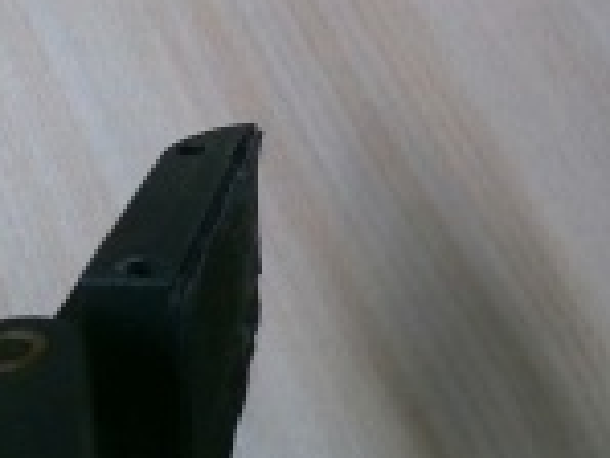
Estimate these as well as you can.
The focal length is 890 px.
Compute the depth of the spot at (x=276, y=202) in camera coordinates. Approx. 5.7 inches.
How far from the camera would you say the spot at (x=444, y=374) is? Approx. 5.4 inches.
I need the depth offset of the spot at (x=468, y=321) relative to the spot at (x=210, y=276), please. Approx. 2.4 inches.
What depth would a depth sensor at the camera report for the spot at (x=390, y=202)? Approx. 5.6 inches.
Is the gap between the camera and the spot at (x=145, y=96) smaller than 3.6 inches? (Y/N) N.
